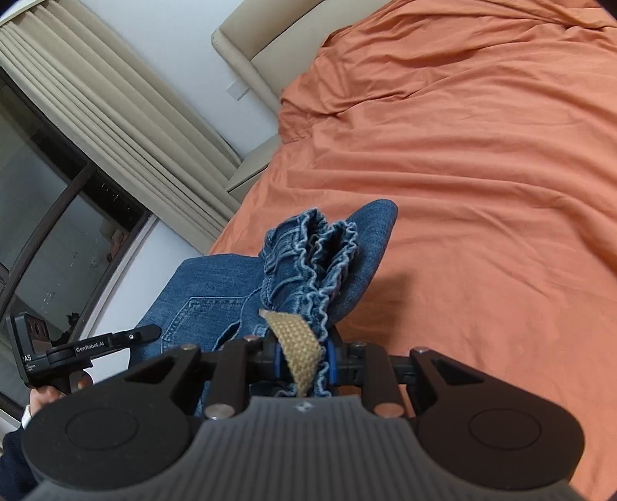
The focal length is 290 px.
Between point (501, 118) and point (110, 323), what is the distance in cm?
149.1

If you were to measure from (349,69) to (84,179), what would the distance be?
1467 mm

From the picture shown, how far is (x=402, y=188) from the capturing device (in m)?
0.38

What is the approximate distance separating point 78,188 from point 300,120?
128.7cm

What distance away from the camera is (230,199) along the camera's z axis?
1460mm

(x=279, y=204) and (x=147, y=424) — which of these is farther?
(x=279, y=204)

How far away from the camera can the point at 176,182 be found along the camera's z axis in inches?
49.81

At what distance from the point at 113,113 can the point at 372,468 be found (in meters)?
1.56

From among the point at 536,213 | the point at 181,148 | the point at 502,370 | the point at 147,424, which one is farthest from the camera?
the point at 181,148

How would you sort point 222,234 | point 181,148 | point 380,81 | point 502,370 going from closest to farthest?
point 502,370 < point 380,81 < point 222,234 < point 181,148

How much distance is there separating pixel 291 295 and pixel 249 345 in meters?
0.04

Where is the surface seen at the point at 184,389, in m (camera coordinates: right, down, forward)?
(-0.034, 0.036, 0.068)

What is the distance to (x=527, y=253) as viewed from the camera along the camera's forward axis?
0.20 metres

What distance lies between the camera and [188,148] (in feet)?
4.51

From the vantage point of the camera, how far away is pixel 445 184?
323mm

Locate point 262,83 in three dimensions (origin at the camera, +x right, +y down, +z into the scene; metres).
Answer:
(-0.203, -0.798, 1.112)

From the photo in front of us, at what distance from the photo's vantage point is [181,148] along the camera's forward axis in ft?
4.25

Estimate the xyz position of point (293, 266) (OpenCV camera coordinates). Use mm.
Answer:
(-7, 3, 147)

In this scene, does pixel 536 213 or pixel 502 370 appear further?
pixel 536 213

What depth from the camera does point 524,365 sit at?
0.15 meters

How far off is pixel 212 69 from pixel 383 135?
122.1cm

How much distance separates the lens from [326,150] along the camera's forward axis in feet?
1.99

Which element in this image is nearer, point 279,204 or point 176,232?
point 279,204
